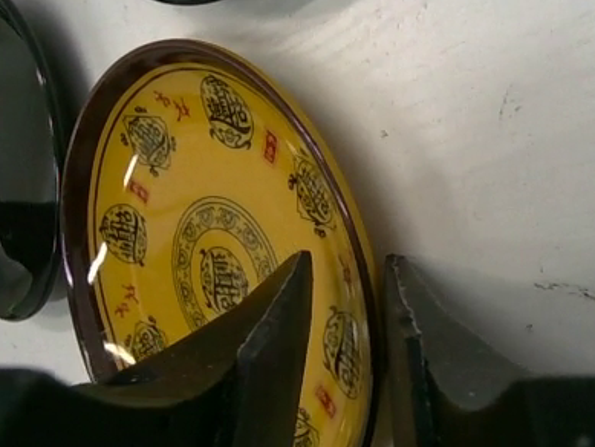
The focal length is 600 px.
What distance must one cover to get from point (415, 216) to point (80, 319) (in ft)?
0.479

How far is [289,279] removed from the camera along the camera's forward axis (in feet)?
0.407

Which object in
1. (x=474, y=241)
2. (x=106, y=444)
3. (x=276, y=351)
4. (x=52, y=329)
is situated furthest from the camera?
(x=52, y=329)

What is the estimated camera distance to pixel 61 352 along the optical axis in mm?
298

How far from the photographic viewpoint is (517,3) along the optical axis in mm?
114

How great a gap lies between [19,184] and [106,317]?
0.094 m

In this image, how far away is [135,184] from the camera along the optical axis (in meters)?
0.211

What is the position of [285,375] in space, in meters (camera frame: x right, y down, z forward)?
(-0.002, 0.028, 0.112)

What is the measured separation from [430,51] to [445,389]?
0.086 m

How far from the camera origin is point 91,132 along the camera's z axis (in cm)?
21.2

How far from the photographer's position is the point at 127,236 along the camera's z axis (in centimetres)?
21.8

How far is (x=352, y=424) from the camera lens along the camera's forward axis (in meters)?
0.153

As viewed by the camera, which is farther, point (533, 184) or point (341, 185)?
point (341, 185)

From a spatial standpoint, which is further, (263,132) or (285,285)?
(263,132)

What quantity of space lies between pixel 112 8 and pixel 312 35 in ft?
0.325

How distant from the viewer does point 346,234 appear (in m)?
0.143

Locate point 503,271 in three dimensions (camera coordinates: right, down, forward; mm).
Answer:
(45, 11, 126)

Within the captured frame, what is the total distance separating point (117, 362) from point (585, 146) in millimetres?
178

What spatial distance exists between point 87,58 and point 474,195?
17.0cm

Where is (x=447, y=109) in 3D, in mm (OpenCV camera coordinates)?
(33, -25, 130)

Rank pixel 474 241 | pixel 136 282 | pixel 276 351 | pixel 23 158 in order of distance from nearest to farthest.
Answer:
pixel 276 351 → pixel 474 241 → pixel 136 282 → pixel 23 158

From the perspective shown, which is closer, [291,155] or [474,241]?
[474,241]

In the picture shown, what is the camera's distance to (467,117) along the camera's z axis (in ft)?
0.415
